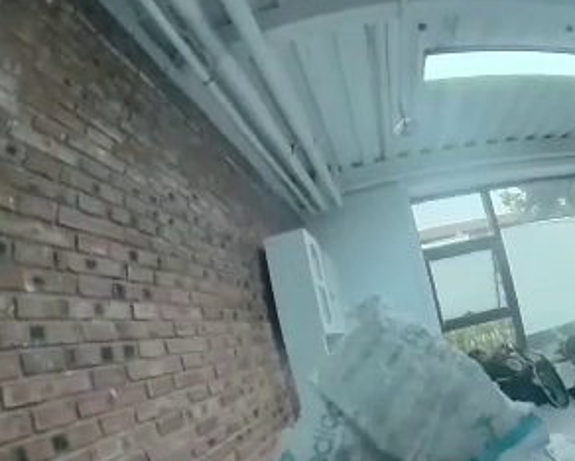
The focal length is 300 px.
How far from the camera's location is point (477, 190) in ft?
9.674

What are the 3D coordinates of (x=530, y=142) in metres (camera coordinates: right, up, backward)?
(2.446, 1.151, -2.587)

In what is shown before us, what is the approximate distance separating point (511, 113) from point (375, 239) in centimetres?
176.4

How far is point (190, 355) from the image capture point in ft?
3.463

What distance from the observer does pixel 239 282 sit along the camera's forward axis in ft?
5.210

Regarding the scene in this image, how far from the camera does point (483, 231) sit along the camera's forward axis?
9.216ft

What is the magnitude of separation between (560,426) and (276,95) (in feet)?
10.102

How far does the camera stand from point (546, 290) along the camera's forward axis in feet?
7.709

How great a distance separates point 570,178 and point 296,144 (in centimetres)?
319.8

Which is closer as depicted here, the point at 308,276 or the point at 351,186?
the point at 308,276

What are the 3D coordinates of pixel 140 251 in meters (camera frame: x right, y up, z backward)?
(-0.485, -0.048, -1.040)

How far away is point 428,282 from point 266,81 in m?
2.107

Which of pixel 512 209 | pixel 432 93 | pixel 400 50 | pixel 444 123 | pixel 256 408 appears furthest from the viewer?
pixel 512 209

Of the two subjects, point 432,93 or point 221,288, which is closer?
point 221,288

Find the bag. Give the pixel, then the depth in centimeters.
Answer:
(412,389), 8.8 centimeters

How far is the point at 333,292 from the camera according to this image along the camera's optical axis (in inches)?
85.63

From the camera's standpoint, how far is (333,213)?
3.090 meters

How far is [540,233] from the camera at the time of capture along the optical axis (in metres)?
2.570
